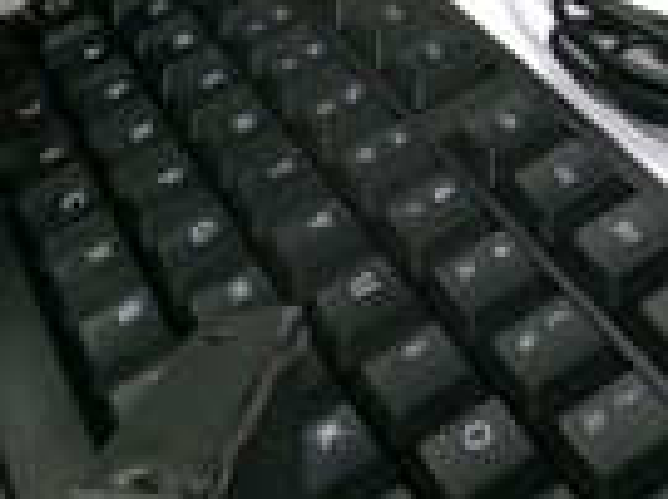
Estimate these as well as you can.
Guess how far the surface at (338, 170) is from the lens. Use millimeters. 210 millimeters
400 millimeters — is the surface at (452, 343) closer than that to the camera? Yes
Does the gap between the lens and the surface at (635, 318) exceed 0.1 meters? Yes
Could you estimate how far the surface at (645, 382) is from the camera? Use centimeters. 15.4 centimeters
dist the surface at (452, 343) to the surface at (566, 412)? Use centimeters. 2.2 centimeters
